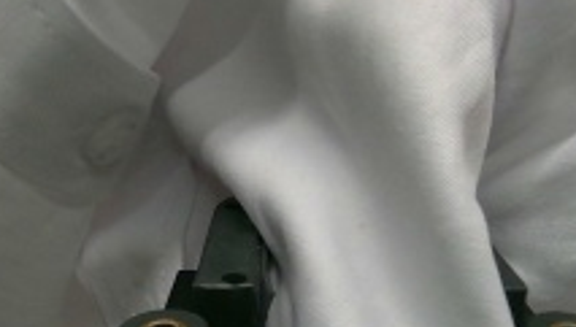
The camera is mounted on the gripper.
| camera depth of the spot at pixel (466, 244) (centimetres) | 7.3 |
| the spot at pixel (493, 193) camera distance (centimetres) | 9.4 |
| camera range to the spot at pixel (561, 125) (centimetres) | 9.4 |
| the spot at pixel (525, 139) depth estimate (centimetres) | 9.5 |
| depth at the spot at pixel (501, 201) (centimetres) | 9.4 |
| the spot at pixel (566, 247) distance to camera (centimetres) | 9.2 |
